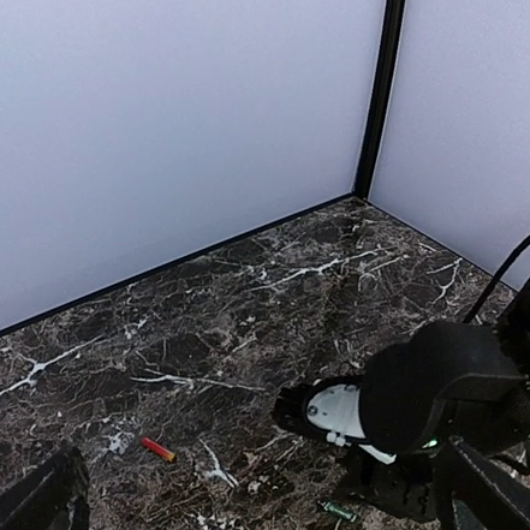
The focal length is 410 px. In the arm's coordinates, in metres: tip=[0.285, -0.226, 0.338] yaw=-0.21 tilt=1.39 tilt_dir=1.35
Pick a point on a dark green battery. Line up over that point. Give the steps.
Dark green battery: pixel (326, 504)
Spot straight below the gripper: below the picture
Error right in the picture ≈ 0.099 m
Error up in the picture ≈ 0.115 m
Picture right, in the arm's axes = (cos(yaw), sin(yaw)) = (cos(-0.21), sin(-0.21)) = (0.978, -0.208)
Picture up, in the arm's axes = (-sin(yaw), cos(yaw)) = (0.208, 0.978)
Move = error right * picture right + error up * picture up = 0.099 * (0.978, -0.208) + 0.115 * (0.208, 0.978) = (0.121, 0.092) m
Target = tip + move = (0.285, -0.226) + (0.121, 0.092) = (0.406, -0.134) m
Length of the move = sqrt(0.121^2 + 0.092^2) = 0.152 m
Lined up already (within 0.02 m)? 0.152 >= 0.02, so no
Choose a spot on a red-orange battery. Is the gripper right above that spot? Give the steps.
Red-orange battery: pixel (149, 444)
Spot straight below the gripper: below the picture
Error right in the picture ≈ -0.093 m
Error up in the picture ≈ 0.177 m
Picture right, in the arm's axes = (cos(yaw), sin(yaw)) = (cos(-0.21), sin(-0.21)) = (0.978, -0.208)
Picture up, in the arm's axes = (-sin(yaw), cos(yaw)) = (0.208, 0.978)
Move = error right * picture right + error up * picture up = -0.093 * (0.978, -0.208) + 0.177 * (0.208, 0.978) = (-0.054, 0.192) m
Target = tip + move = (0.285, -0.226) + (-0.054, 0.192) = (0.231, -0.034) m
Length of the move = sqrt((-0.054)^2 + 0.192^2) = 0.199 m
Lined up (within 0.02 m)? 0.199 >= 0.02, so no
